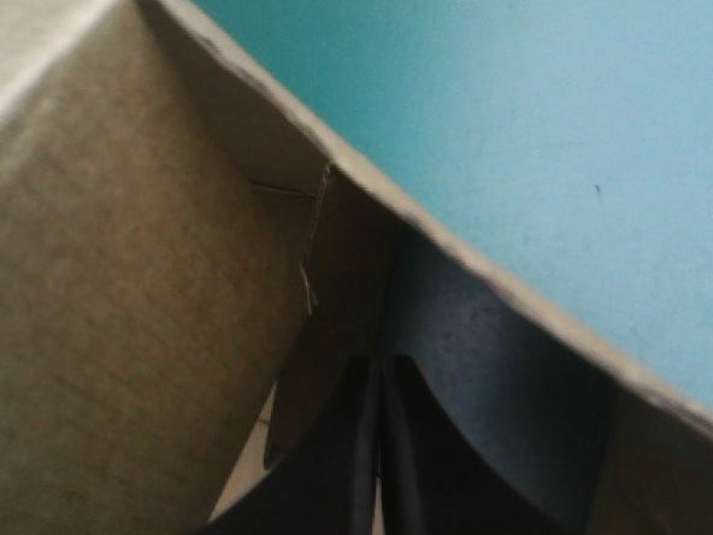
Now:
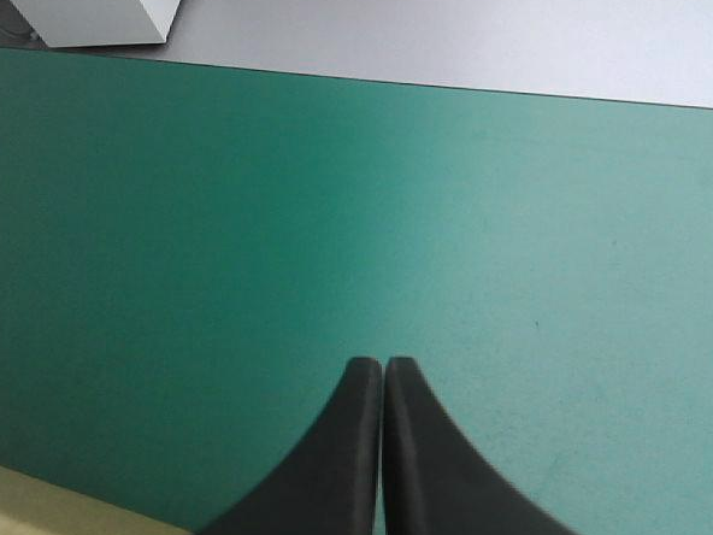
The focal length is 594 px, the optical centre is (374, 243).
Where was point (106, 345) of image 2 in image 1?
out of view
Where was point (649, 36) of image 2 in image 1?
out of view
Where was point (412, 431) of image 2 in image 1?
on the gripper
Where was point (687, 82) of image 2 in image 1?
out of view
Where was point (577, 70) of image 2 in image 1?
out of view
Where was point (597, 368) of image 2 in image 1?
[707, 271]
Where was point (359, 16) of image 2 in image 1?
out of view
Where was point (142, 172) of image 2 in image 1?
out of view
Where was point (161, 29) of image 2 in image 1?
out of view
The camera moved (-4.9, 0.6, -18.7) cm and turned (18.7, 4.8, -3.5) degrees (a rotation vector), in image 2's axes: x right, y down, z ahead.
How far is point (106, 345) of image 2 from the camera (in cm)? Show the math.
Match in image 1: out of view, so can't triangulate
Depth ≈ 46.8 cm
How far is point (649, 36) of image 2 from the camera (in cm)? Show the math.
Match in image 1: out of view, so can't triangulate
Depth ≈ 138.4 cm
